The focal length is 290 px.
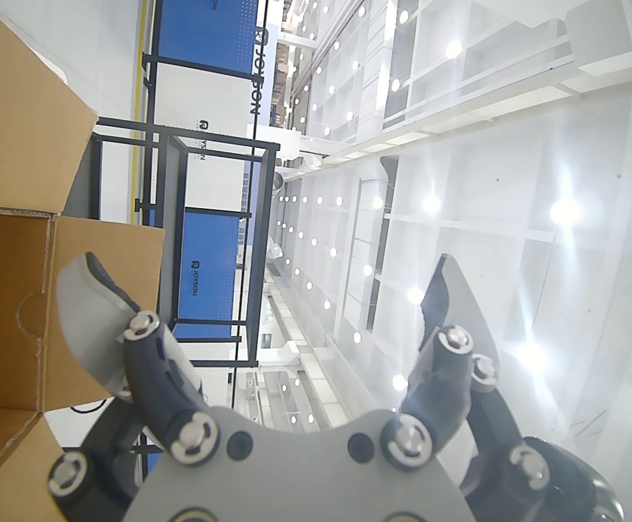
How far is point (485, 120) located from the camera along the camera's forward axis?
4103 mm

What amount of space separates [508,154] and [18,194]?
16.145 feet

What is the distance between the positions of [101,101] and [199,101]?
1.05 metres

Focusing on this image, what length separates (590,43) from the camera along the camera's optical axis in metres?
2.90

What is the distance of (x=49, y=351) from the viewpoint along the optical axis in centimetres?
27.5

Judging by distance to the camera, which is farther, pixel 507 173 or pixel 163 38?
pixel 507 173

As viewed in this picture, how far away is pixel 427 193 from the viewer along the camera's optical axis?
4.56 metres

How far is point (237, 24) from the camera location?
2.55m

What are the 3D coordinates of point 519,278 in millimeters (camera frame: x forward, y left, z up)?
(3757, -2643, -228)

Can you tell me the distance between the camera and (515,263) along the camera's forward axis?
3.80m

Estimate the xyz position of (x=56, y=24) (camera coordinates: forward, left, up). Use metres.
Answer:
(1.185, 1.305, 1.186)

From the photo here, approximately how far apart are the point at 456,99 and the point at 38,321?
4953mm

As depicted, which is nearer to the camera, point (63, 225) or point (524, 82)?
point (63, 225)

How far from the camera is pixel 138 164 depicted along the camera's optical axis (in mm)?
2668

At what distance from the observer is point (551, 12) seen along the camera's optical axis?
2802mm

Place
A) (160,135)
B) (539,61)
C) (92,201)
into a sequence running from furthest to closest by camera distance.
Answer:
(539,61) → (92,201) → (160,135)

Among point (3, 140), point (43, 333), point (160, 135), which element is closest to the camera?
point (3, 140)

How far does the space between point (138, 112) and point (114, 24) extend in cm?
82.4

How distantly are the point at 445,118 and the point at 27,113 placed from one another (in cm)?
477.4

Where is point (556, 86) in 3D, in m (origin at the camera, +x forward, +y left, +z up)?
(3.540, -3.160, 2.274)

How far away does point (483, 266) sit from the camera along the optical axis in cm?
407.0

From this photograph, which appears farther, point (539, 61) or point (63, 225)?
point (539, 61)

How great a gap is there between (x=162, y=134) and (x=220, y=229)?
2.24m
